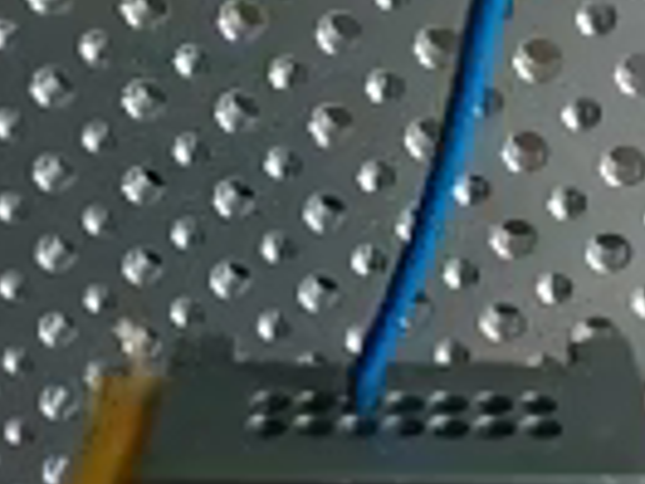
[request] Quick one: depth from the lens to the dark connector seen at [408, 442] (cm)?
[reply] 11.8 centimetres.
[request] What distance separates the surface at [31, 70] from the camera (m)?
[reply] 0.310 metres.
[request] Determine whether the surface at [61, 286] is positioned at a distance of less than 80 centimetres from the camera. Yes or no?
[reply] Yes.
